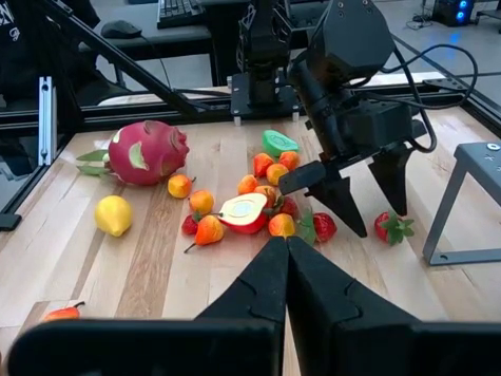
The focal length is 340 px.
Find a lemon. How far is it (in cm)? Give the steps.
Position in the image: (113, 207)
Endpoints: (99, 201), (126, 228)
Size in pixels = √((126 − 99)² + (228 − 201)²) = 38 px
True size ≈ 4.5 cm
Distance from the camera = focal length × true size / size in pixels = 340 × 4.5 / 38 = 40.3 cm
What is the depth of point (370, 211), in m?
0.424
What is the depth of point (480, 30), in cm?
405.2
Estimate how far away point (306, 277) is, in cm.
7.6
